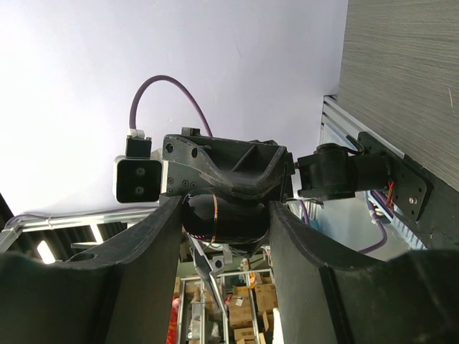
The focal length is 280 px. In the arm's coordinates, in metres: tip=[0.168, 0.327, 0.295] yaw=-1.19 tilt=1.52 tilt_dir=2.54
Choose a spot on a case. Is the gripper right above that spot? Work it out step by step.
Case: pixel (215, 218)
Going straight down, the gripper lands: right of the image
Error right in the image ~ 0.006 m (measured in the arm's xy plane; from this camera angle, the point appears left of the landing spot)
Error up in the image ~ 0.019 m
Image right, in the arm's axes = (cos(yaw), sin(yaw)) = (cos(-1.19), sin(-1.19)) = (0.372, -0.928)
Image up, in the arm's axes = (-sin(yaw), cos(yaw)) = (0.928, 0.372)
Move = error right * image right + error up * image up = 0.006 * (0.372, -0.928) + 0.019 * (0.928, 0.372) = (0.020, 0.001) m
New position = tip + move = (0.168, 0.327) + (0.020, 0.001) = (0.188, 0.328) m
Distance to move = sqrt(0.020**2 + 0.001**2) = 0.02002 m
Lined up (within 0.02 m)? 0.02002 >= 0.02, so no
